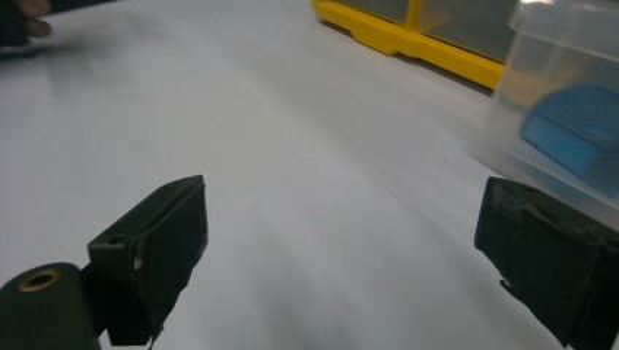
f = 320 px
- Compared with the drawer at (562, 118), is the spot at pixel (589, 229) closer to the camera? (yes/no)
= yes
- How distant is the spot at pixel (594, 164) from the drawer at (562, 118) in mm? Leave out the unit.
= 25
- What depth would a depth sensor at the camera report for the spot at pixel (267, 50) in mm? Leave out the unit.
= 339
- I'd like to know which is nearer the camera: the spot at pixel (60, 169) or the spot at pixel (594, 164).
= spot at pixel (594, 164)
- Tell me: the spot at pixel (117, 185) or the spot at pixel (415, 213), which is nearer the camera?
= spot at pixel (415, 213)
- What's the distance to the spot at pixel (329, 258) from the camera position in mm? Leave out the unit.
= 163
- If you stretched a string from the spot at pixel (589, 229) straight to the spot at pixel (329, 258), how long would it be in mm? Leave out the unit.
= 116
